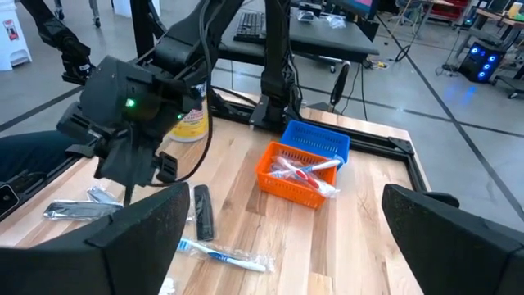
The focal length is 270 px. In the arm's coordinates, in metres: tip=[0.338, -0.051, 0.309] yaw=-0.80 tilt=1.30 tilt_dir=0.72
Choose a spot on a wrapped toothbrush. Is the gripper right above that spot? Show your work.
Wrapped toothbrush: at (225, 256)
Going straight down, the gripper lands: below the image
Gap right in the image ≈ -0.019 m
Gap up in the image ≈ 0.165 m
Image right, in the arm's axes = (cos(yaw), sin(yaw)) = (cos(-0.80), sin(-0.80)) = (0.697, -0.717)
Image up, in the arm's axes = (-sin(yaw), cos(yaw)) = (0.717, 0.697)
Move = gap right × image right + gap up × image up = -0.019 × (0.697, -0.717) + 0.165 × (0.717, 0.697) = (0.105, 0.129) m
Goal = tip + move = (0.338, -0.051) + (0.105, 0.129) = (0.443, 0.078) m
Distance to move = √(0.105² + 0.129²) = 0.166 m
Lined up (within 0.02 m)? 0.166 ≥ 0.02, so no
